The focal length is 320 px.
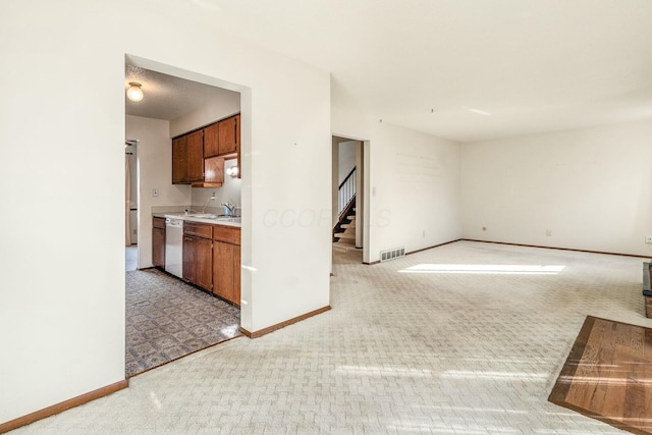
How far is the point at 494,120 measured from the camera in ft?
17.4

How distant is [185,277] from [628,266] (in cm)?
643

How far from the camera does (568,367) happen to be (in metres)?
2.13

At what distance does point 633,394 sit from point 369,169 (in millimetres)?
3848

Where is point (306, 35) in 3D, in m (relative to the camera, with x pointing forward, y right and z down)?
(2.41, -0.15, -1.36)

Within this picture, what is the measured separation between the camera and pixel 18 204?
1594 millimetres

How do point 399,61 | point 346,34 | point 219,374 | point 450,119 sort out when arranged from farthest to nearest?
point 450,119, point 399,61, point 346,34, point 219,374

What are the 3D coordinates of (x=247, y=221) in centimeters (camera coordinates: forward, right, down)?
(259, -63, 3)

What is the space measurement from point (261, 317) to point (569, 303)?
124 inches

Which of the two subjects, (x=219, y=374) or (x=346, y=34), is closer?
(x=219, y=374)

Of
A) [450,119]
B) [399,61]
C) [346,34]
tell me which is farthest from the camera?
[450,119]

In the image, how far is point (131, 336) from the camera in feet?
8.49

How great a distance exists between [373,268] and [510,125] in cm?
359

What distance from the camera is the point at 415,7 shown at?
2.09m

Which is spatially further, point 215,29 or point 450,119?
point 450,119

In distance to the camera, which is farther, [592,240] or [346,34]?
[592,240]

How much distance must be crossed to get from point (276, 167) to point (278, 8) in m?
1.12

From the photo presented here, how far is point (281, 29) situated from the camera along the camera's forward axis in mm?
2316

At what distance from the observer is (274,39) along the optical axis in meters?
2.46

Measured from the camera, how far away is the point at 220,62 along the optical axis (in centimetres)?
232

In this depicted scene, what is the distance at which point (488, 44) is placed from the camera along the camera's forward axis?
103 inches

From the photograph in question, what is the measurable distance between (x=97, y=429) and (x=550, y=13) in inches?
142

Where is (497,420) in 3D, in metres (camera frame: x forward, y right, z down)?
(1.64, 0.87, 1.02)
